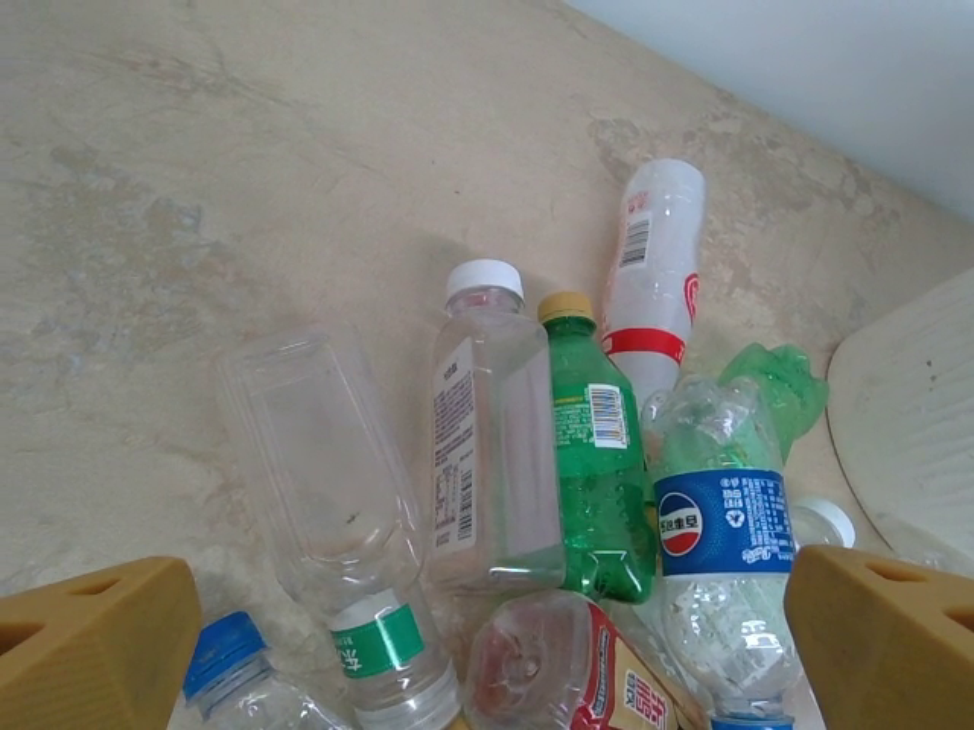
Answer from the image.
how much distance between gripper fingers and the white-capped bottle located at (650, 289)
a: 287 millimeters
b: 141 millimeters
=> a
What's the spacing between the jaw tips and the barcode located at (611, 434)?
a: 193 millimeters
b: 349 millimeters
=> a
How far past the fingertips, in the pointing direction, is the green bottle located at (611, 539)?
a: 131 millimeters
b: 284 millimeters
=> a
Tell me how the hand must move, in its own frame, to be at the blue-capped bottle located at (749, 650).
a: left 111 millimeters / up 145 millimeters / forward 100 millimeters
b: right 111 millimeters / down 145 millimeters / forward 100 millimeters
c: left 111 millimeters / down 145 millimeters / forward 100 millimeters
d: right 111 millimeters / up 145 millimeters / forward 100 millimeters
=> b
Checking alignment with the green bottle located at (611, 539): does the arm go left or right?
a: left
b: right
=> b
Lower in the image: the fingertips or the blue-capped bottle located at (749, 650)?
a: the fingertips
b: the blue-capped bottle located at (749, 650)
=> b
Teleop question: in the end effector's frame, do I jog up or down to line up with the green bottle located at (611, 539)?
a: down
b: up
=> a
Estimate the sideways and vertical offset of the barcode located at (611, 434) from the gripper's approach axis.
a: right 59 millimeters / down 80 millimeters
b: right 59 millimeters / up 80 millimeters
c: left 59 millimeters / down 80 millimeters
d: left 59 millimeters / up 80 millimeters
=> a
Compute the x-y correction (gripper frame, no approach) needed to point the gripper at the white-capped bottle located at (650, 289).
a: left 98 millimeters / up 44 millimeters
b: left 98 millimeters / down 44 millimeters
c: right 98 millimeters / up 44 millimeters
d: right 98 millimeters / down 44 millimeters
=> d
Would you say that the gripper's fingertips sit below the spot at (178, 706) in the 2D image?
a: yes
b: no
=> b
